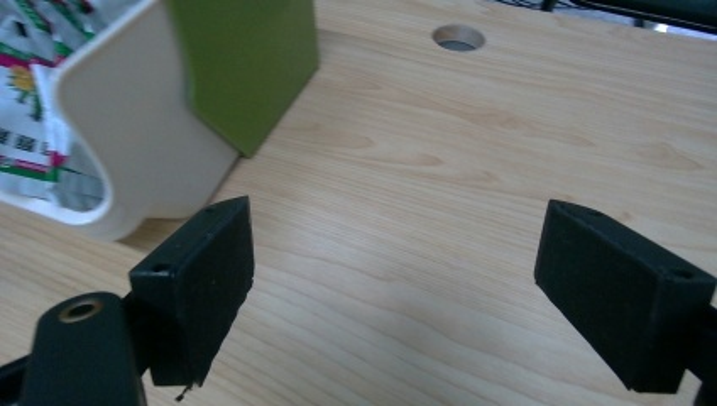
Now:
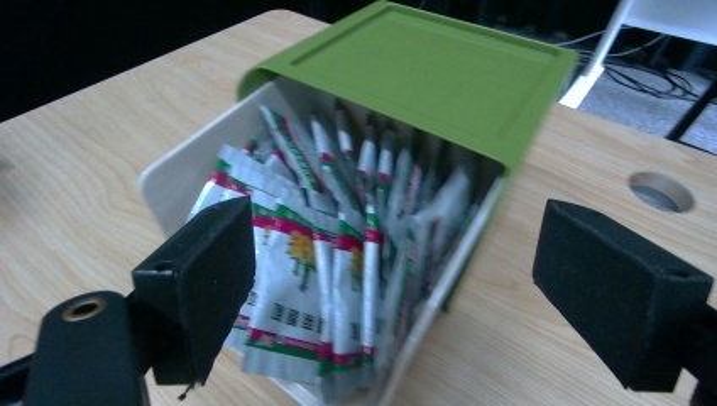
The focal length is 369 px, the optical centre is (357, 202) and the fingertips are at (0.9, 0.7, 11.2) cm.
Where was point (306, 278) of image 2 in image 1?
[40, 109]
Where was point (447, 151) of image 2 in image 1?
out of view
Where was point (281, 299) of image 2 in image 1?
[3, 124]
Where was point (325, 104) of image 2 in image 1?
out of view
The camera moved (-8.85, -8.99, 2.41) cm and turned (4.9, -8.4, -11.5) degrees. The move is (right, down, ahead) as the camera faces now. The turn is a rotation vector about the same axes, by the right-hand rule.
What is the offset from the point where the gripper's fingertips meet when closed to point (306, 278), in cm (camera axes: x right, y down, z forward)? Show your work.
In image 1: (40, 109)
Lens distortion: small
With the camera's turn undone = (40, 109) rotated by (-4.9, 8.4, 11.5) degrees = (147, 101)
Parallax in y = 101 - 278 = -177 px
Pixels from centre = 101 - 202 = -101 px
Depth = (focal length * move down - pixels from centre * move ahead) / parallax = (369 * (-8.99) - (-101) * 2.41) / (-177) = (-3317.31 - (-243.41)) / (-177) = -3073.9 / (-177) = 17.4 cm
Right of the camera = (x - centre x) * depth / focal length = (306 - 357) * 17.4 / 369 = -2.4 cm
Down from the camera = (y - centre y) * depth / focal length = (278 - 202) * 17.4 / 369 = 3.6 cm
Offset = (right, down, depth) - fingertips = (-2.4, 3.6, 17.4) - (0.9, 0.7, 11.2) = (-3.3, 2.9, 6.2) cm
Between the fingers? no
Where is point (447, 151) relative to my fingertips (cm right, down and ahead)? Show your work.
In image 1: out of view, so can't triangulate
Estimated depth ≈ 18.5 cm
Right of the camera = (x - centre x) * depth / focal length = (447 - 357) * 18.5 / 369 = 4.5 cm
Down from the camera = (y - centre y) * depth / focal length = (151 - 202) * 18.5 / 369 = -2.6 cm
Offset = (right, down, depth) - fingertips = (4.5, -2.6, 18.5) - (0.9, 0.7, 11.2) = (3.6, -3.3, 7.3) cm
Between the fingers? no
